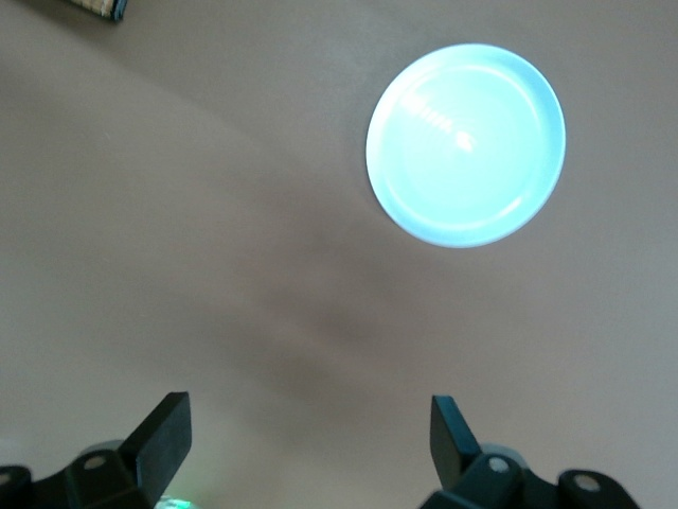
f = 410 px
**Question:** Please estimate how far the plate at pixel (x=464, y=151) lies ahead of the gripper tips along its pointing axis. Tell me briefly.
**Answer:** Still 255 mm.

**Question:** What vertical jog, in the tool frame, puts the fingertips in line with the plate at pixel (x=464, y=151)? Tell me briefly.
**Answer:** Approximately 134 mm up.

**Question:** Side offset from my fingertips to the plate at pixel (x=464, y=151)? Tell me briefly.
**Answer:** My estimate is 134 mm right.

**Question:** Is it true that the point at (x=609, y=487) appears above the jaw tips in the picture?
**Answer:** No.

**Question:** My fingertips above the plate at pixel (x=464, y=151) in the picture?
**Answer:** No.

